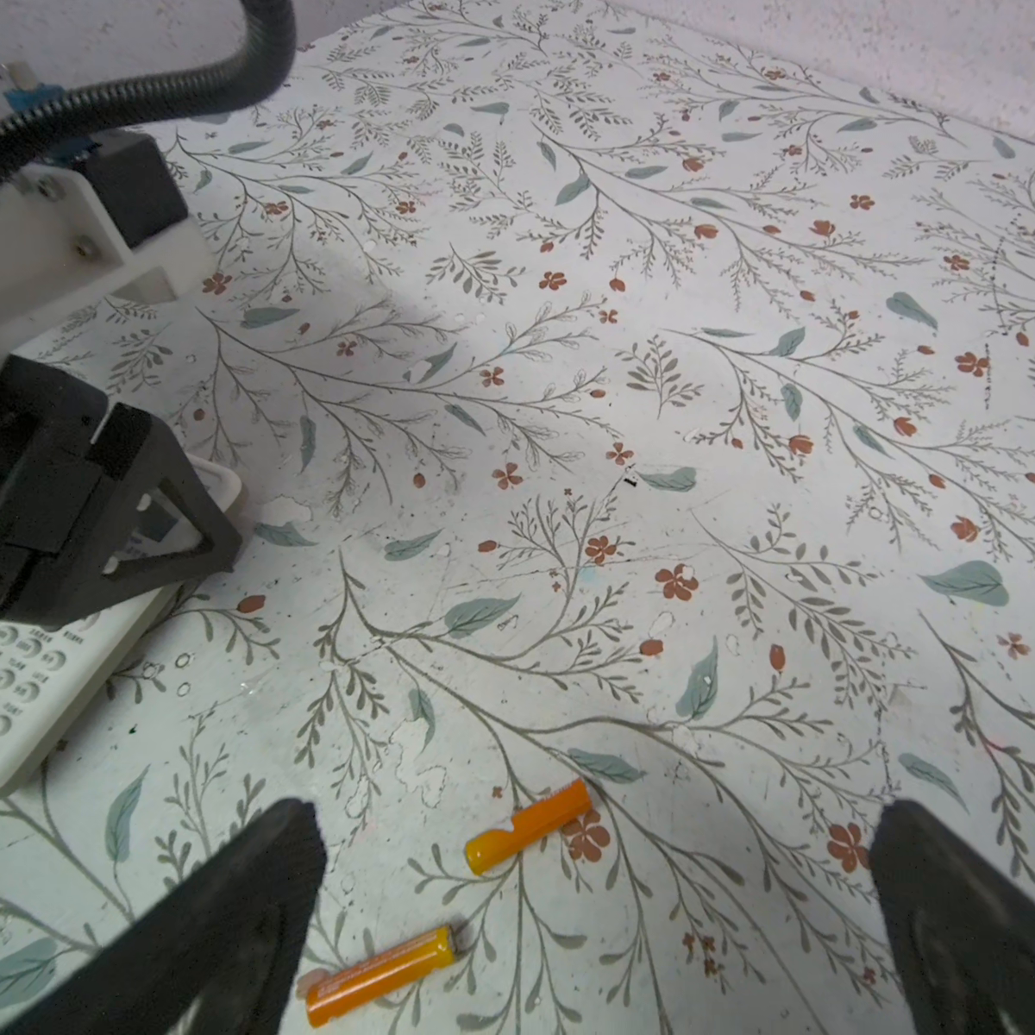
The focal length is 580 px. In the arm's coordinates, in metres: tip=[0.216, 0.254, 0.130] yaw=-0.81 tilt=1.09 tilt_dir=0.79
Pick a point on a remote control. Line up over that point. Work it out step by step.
Remote control: pixel (15, 687)
Where the gripper would land: (614, 889)
Gap right in the image ≈ -0.211 m
Gap up in the image ≈ 0.057 m
Image right, in the arm's axes = (cos(yaw), sin(yaw)) = (cos(-0.81), sin(-0.81)) = (0.689, -0.724)
Image up, in the arm's axes = (-sin(yaw), cos(yaw)) = (0.724, 0.689)
Move = gap right × image right + gap up × image up = -0.211 × (0.689, -0.724) + 0.057 × (0.724, 0.689) = (-0.104, 0.192) m
Target = tip + move = (0.216, 0.254) + (-0.104, 0.192) = (0.112, 0.446) m
Distance to move = √((-0.104)² + 0.192²) = 0.218 m
Lined up before moving (within 0.02 m)? 0.218 ≥ 0.02, so no
